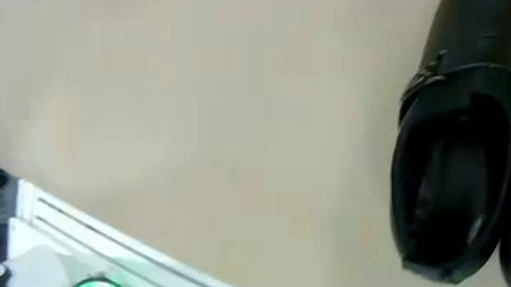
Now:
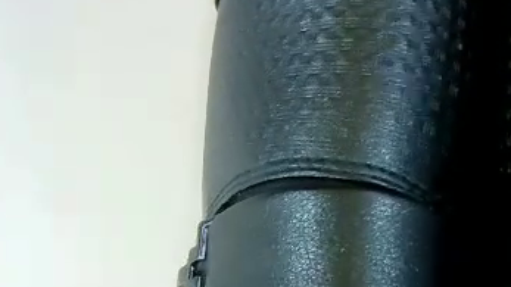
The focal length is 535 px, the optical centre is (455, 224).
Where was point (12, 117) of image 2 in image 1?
[288, 7]
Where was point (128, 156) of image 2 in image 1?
[364, 45]
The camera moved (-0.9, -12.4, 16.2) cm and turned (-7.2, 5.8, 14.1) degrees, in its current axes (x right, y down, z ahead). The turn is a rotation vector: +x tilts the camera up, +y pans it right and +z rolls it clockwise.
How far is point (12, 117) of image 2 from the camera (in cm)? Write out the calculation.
In image 1: (288, 7)
Lens distortion: too large to triangulate
Depth by eye: about 17.9 cm
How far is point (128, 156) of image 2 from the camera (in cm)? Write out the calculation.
In image 1: (364, 45)
Lens distortion: too large to triangulate
Depth by eye: about 18.4 cm
